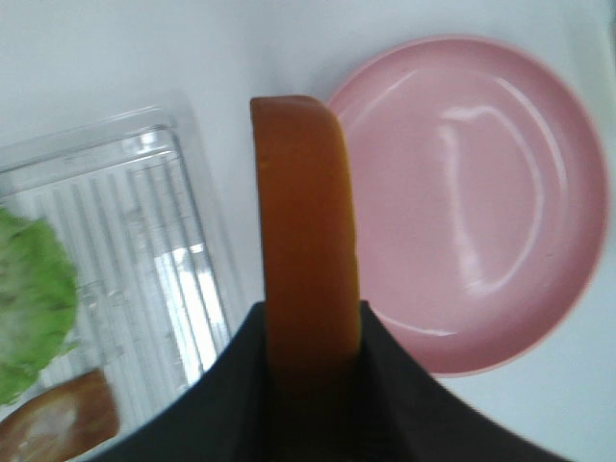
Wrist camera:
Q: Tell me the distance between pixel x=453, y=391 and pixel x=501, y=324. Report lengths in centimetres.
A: Approx. 5.7 cm.
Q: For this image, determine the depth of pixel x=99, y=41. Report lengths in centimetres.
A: Approx. 29.9 cm.
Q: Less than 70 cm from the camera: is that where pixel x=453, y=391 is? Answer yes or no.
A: Yes.
